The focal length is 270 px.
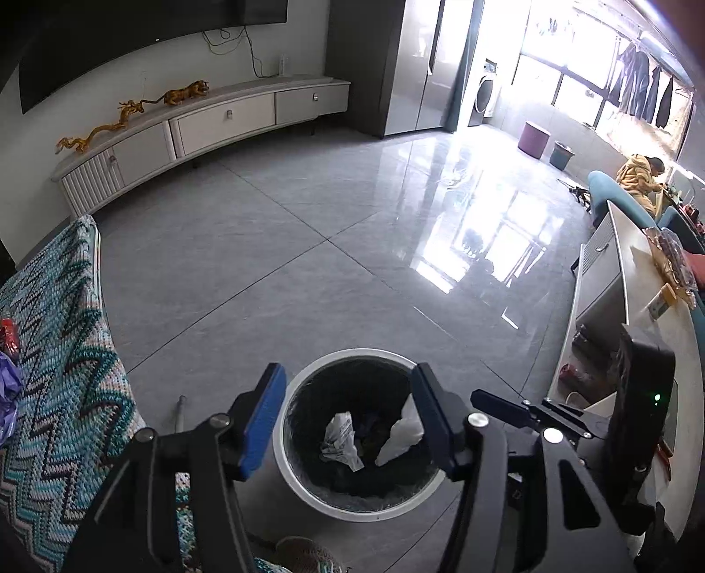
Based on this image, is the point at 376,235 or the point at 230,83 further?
the point at 230,83

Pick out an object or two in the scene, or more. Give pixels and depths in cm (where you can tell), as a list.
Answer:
- round white-rimmed bin (304, 485): 27.8 cm
- white counter (636, 305)
- person (639, 176)
- zigzag cloth (57, 397)
- printed plastic bag (339, 441): 44.3 cm

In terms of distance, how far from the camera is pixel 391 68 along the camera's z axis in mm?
1195

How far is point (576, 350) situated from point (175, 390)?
1103 mm

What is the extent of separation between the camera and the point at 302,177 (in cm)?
119.5

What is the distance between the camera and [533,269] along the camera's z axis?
984 mm

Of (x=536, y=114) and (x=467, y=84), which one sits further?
(x=536, y=114)

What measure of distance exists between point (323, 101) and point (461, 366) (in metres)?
1.68

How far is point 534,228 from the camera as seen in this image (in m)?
1.20

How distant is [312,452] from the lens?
0.45 metres

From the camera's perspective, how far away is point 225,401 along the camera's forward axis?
56.3 centimetres

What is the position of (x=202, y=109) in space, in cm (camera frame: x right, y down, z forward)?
(-71.8, -91.3, 94.3)

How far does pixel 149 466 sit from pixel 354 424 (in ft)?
1.57

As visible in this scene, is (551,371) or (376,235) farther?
(376,235)

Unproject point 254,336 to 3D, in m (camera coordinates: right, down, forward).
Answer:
(-0.248, 0.106, 0.680)

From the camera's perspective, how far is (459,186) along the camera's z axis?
4.368ft

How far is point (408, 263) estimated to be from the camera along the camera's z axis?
2.956 ft

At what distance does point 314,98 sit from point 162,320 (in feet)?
4.93
